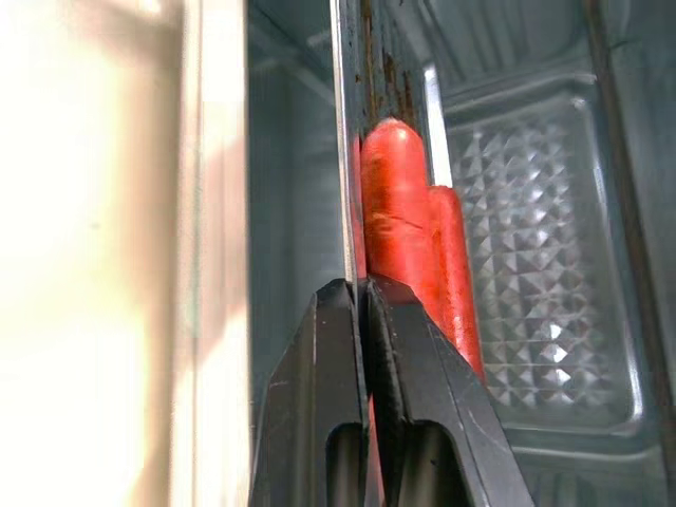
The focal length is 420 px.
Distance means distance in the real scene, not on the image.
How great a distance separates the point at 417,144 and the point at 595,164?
7.59 inches

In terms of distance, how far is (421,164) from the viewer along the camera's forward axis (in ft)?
0.358

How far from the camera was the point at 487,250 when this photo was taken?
27.0 cm

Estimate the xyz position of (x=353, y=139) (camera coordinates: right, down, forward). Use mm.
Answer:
(5, -29, 108)

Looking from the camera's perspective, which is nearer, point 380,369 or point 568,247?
point 380,369

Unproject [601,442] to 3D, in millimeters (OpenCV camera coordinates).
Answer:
(153, 108, 234)

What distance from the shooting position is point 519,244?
0.871 ft

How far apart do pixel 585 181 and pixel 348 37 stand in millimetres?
202

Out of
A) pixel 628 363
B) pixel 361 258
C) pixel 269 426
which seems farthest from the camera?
pixel 628 363

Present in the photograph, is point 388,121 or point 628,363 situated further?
point 628,363

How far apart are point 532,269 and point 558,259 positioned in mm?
16

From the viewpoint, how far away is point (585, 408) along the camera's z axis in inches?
9.41

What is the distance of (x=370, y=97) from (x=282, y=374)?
0.316ft

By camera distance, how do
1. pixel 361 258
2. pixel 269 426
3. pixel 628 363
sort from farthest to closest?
pixel 628 363 → pixel 361 258 → pixel 269 426

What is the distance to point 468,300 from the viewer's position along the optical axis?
0.483 feet

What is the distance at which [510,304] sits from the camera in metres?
0.257

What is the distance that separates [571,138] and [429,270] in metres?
0.205

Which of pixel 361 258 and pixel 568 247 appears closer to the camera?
pixel 361 258

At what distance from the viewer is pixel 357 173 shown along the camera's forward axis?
10.8 cm

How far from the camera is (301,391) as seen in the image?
63 mm

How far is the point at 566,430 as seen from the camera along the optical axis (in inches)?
9.54

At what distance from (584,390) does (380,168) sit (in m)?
0.216

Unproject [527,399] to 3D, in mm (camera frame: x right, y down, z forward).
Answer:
(118, 89, 250)
